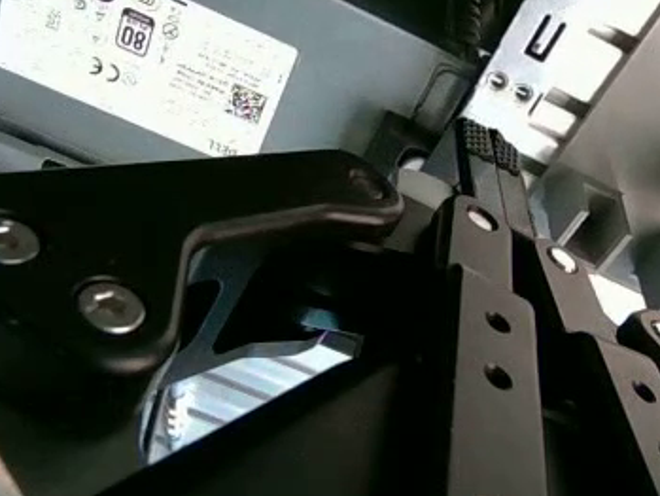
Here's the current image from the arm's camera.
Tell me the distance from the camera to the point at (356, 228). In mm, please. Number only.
109
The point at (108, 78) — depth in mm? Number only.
217
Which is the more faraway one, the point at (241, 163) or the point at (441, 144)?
point at (441, 144)
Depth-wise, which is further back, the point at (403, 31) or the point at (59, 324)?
point at (403, 31)
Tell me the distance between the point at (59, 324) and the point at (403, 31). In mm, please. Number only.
144
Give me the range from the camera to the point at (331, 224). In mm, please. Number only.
106
